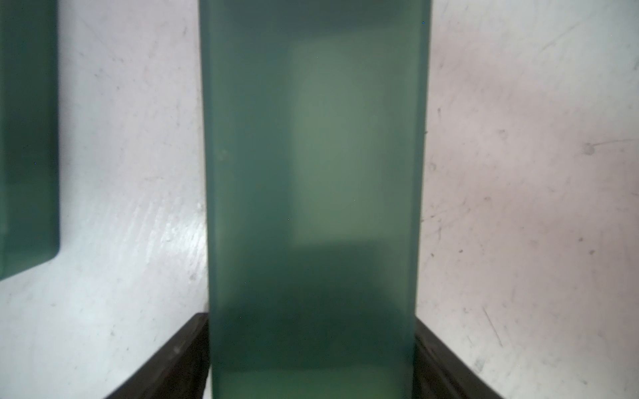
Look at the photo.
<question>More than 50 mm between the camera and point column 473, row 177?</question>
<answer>yes</answer>
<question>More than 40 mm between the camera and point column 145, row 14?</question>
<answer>yes</answer>
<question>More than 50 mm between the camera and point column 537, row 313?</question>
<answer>yes</answer>
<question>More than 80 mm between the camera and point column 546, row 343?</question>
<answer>yes</answer>
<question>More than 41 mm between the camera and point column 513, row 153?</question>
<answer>yes</answer>
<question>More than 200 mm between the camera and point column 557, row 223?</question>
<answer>no</answer>
